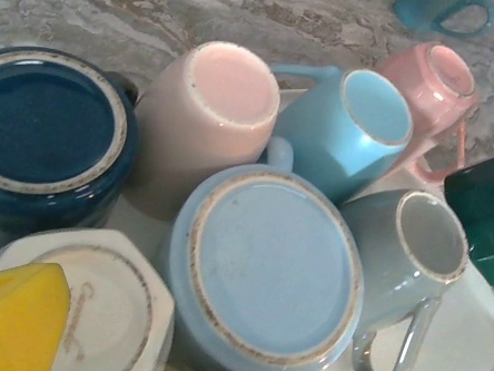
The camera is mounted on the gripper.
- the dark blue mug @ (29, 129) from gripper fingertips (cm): 14.1
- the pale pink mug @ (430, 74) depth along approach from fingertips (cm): 22.0
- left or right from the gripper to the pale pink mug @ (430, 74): right
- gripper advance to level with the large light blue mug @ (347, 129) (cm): 15.9
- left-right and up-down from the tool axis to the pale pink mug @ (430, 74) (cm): 10.1 to the right and 2.6 down
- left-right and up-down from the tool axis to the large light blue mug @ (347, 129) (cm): 3.7 to the right and 4.0 down
